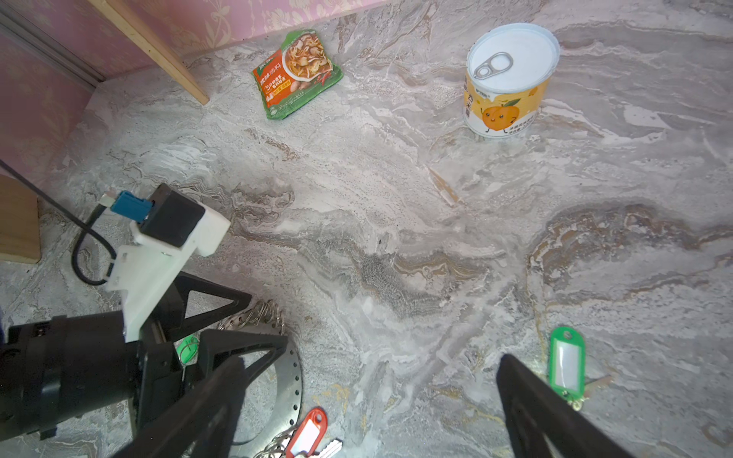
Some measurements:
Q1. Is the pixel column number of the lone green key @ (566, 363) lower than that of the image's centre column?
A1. No

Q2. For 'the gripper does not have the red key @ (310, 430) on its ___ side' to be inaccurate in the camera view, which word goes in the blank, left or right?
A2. Left

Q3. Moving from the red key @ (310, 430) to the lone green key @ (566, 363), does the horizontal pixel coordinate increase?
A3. Yes

